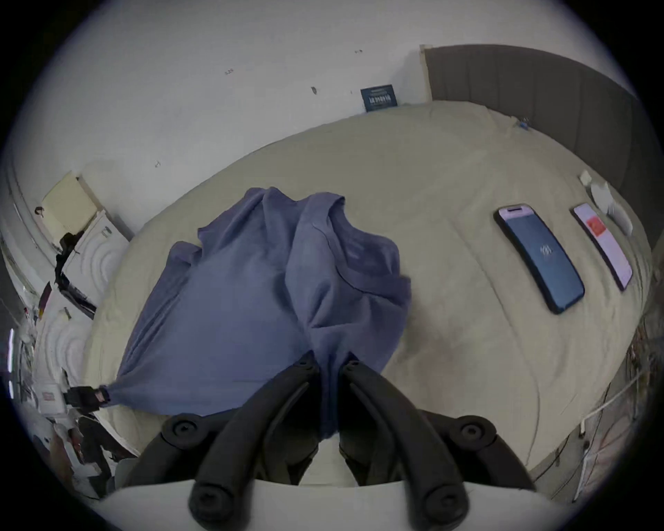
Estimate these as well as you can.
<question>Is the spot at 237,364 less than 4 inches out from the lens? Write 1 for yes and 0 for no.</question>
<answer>0</answer>
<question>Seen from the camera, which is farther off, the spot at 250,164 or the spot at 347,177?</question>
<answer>the spot at 250,164</answer>
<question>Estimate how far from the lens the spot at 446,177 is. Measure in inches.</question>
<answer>9.8 inches</answer>
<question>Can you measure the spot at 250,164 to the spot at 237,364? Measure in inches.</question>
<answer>28.3 inches</answer>
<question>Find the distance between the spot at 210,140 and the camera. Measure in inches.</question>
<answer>30.5 inches</answer>
